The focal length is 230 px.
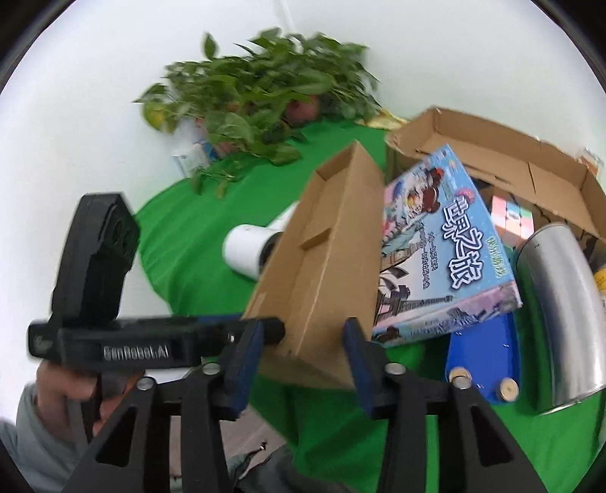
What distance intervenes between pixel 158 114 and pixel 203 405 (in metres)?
0.714

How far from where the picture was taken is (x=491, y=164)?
0.365m

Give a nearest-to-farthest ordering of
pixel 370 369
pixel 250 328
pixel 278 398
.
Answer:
pixel 370 369
pixel 250 328
pixel 278 398

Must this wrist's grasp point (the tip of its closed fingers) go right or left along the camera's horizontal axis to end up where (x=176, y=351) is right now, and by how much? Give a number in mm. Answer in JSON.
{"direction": "left", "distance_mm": 67}

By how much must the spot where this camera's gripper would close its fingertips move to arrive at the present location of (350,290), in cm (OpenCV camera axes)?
(3.3, -1.6, 3.7)

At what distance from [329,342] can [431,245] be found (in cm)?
11.6

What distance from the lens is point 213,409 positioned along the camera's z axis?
0.204 feet

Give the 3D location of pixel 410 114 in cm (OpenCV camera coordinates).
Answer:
(37.6, -51.6, 63.8)

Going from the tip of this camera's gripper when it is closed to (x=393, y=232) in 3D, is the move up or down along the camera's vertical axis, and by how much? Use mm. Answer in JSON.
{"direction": "up", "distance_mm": 66}

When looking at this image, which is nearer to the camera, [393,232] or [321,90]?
[393,232]

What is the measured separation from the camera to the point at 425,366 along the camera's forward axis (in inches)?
6.99

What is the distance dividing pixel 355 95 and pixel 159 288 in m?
0.769

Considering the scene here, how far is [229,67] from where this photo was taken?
447mm

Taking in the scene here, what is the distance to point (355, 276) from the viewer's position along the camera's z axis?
6.90 inches

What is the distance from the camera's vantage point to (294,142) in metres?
0.599

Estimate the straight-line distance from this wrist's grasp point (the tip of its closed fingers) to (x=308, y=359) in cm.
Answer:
1.9

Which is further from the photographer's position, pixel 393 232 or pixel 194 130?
pixel 194 130

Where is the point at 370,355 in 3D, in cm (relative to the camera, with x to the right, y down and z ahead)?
(2.8, 3.9, 8.9)

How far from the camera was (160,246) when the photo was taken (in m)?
0.407

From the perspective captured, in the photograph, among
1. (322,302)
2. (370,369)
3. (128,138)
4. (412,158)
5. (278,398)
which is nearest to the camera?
(370,369)

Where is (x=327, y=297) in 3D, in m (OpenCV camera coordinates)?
(0.015, 0.023, 0.149)

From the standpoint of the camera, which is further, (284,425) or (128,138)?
(128,138)

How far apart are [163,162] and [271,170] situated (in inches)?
15.02

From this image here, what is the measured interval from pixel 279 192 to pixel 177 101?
44.4 cm

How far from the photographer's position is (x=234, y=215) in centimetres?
40.3

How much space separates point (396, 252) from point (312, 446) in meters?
0.194

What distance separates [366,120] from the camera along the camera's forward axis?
0.629m
